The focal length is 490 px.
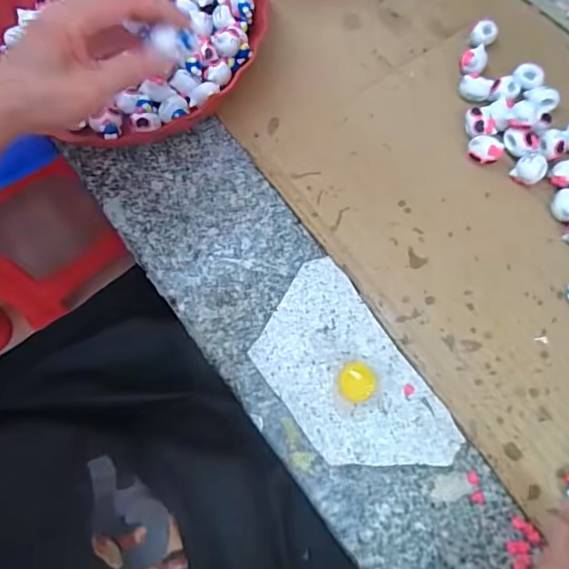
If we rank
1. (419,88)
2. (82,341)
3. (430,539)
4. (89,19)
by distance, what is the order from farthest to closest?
1. (82,341)
2. (419,88)
3. (430,539)
4. (89,19)

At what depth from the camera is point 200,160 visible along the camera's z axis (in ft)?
1.346

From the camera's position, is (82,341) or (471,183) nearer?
(471,183)

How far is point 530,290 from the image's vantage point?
35.9cm

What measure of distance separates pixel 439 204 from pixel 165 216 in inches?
8.71

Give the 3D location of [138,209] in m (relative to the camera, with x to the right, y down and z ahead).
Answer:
(-0.119, -0.065, 0.403)

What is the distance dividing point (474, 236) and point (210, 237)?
0.683 ft

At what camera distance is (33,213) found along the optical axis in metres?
1.269

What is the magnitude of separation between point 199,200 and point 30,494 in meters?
0.224

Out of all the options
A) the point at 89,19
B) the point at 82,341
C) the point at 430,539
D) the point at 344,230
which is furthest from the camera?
the point at 82,341

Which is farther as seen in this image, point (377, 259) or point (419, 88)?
point (419, 88)

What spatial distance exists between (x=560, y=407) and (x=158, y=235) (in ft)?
1.043

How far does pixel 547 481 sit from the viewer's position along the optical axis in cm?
33.1

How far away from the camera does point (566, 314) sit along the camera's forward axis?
0.354 m

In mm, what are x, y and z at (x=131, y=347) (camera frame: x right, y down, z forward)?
(-142, 54, 481)

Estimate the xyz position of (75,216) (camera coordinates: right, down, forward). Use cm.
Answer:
(-54.1, -18.8, 129.0)

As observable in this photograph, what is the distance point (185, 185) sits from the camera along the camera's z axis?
40.6 cm

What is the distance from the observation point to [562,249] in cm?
36.5

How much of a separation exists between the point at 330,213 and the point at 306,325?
0.295 ft

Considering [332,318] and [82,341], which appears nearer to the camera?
[332,318]

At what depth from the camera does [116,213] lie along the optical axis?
0.405 metres

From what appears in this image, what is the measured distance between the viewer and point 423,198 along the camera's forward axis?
38.1 centimetres

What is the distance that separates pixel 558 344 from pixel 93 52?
37.0cm
